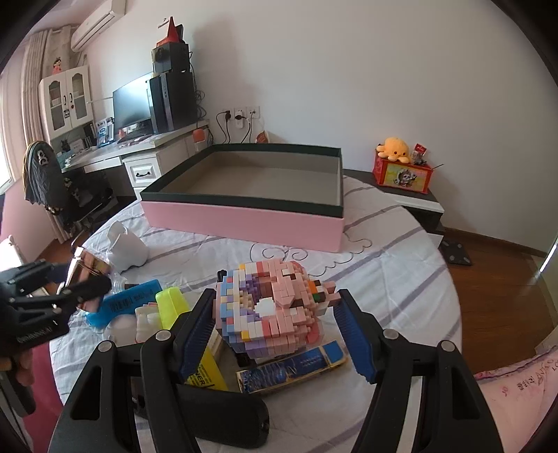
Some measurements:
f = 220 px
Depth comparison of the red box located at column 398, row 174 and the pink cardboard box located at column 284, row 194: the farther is the red box.
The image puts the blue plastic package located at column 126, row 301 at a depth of 175 mm.
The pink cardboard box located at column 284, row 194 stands 57 mm high.
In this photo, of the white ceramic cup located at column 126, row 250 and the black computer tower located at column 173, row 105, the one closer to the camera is the white ceramic cup.
